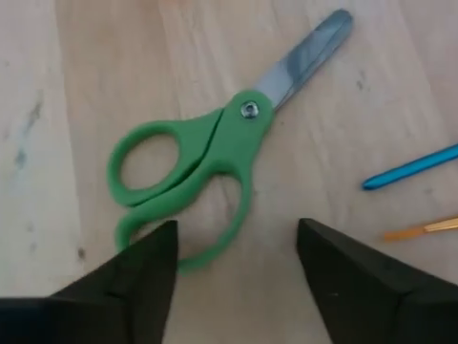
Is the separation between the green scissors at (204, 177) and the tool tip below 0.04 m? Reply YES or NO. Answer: YES
